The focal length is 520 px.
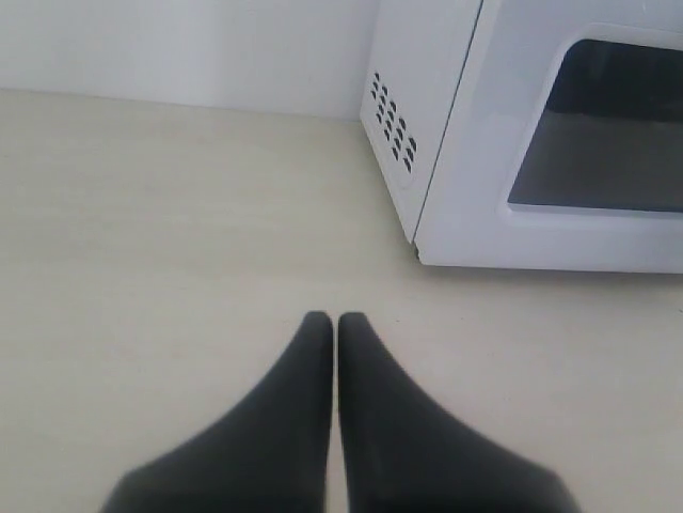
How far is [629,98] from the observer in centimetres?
32.1

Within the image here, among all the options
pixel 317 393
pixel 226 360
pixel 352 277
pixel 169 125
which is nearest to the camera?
pixel 317 393

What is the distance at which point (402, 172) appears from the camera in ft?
1.31

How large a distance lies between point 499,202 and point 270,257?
15.9cm

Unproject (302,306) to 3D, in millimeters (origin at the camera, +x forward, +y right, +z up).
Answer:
(331, -23, -46)

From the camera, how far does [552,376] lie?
12.23 inches

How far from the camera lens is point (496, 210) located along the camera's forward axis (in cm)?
34.3

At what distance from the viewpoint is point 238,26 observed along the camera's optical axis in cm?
49.5

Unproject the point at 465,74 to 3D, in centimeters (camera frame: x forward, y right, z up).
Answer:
(29.7, 7.1, 8.9)

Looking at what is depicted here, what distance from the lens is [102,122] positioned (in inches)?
19.78

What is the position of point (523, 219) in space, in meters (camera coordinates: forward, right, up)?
(0.352, 0.123, 0.009)

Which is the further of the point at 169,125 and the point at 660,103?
the point at 169,125

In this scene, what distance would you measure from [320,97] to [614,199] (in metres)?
0.30

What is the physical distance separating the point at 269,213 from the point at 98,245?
123 mm

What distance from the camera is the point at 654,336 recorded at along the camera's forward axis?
35.1 cm

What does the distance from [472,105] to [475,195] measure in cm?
6.1

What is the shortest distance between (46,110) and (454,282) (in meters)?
0.41

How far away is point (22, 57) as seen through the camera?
498 mm

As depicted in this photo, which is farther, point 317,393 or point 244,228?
point 244,228

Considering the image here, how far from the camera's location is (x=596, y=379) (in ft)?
1.02

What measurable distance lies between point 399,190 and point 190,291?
0.17 m

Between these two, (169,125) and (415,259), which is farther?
(169,125)

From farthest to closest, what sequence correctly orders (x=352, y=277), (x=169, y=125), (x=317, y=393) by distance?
(x=169, y=125)
(x=352, y=277)
(x=317, y=393)
